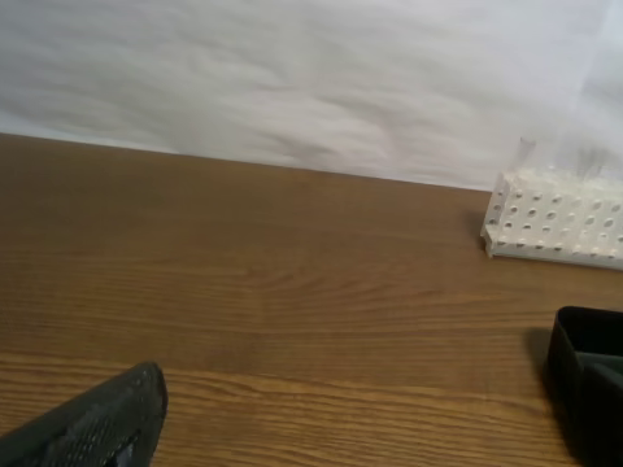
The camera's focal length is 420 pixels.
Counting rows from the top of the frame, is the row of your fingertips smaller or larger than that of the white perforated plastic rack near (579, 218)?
larger
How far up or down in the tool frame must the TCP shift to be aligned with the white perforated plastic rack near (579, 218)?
down: 11.4 centimeters
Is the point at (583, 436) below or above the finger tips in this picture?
below
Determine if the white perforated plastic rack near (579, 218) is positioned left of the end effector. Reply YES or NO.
NO
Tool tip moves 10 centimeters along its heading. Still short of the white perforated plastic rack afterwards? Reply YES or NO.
YES
